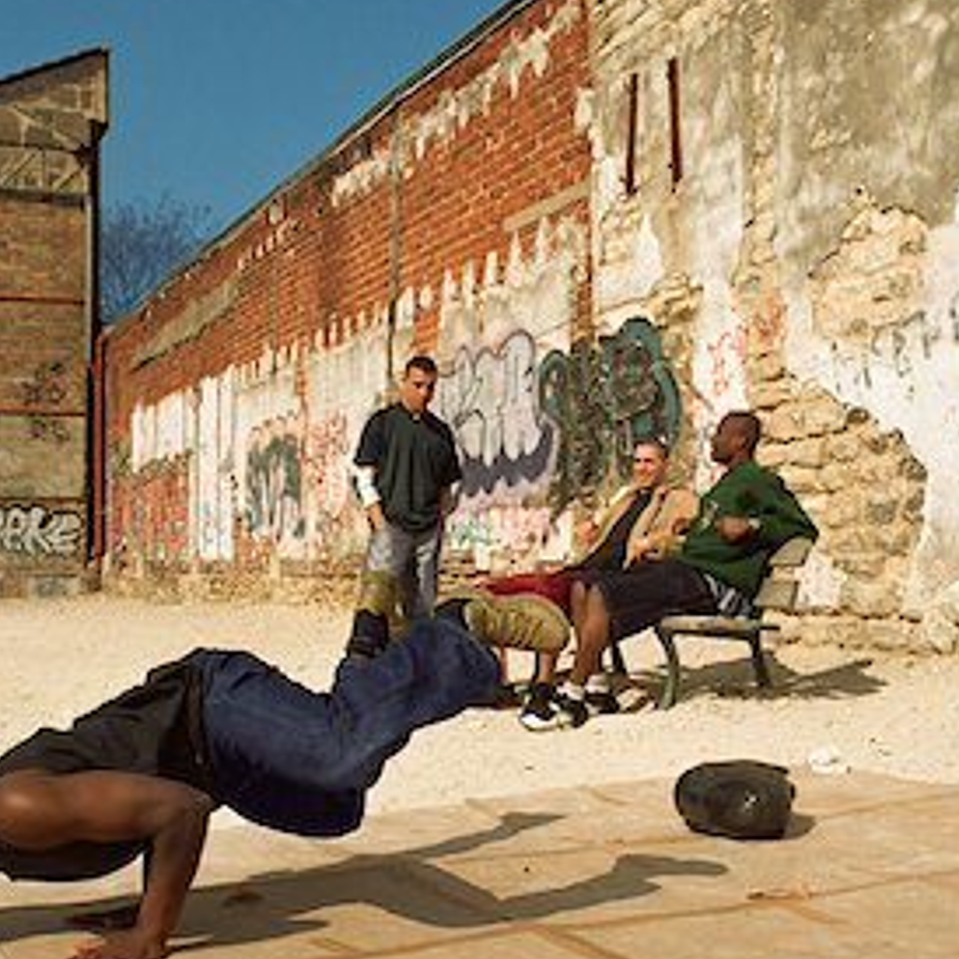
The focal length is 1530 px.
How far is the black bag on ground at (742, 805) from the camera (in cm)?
394.9
